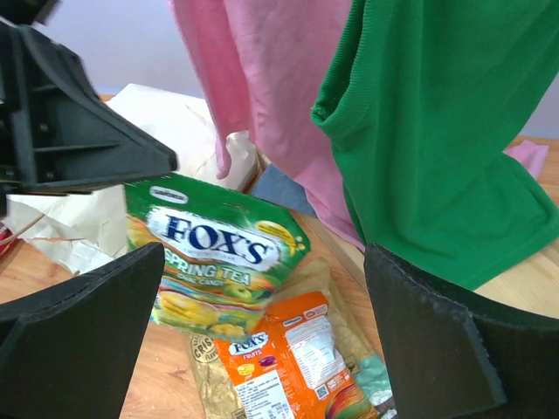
**Question:** Let me know the depth of the orange packet at pixel column 288, row 373. Give it in mm.
**Answer:** 348 mm.

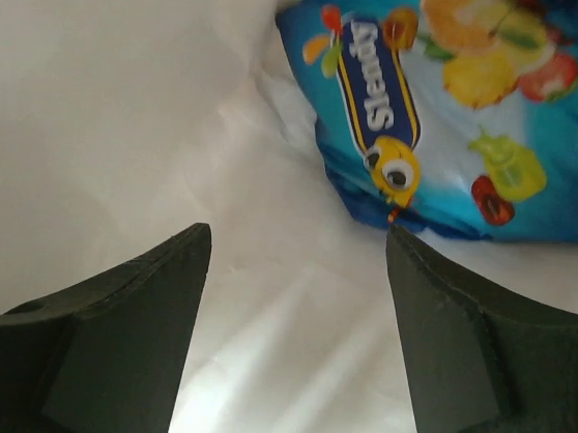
**Question:** Let me know the depth of the bag at pixel column 481, row 169. Give it in mm.
**Answer:** 228 mm.

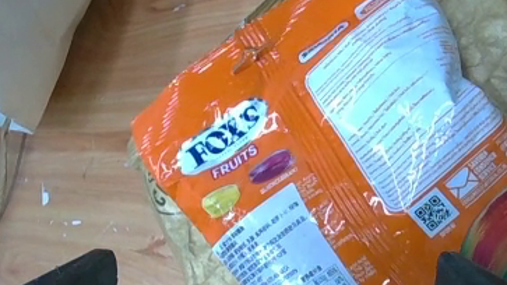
**Question:** Let me know the depth of the orange packet at pixel column 330, row 148. Give it in mm.
**Answer:** 187 mm.

